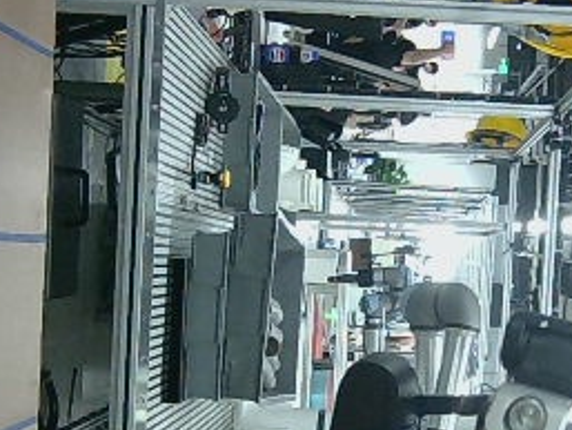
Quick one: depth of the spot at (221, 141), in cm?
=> About 253.8 cm
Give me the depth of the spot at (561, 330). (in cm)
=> About 23.0 cm
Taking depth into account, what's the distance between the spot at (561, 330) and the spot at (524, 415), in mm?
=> About 22 mm
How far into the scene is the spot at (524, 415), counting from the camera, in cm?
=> About 22.5 cm
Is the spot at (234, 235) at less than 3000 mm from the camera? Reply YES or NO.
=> YES
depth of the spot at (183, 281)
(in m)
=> About 2.203 m
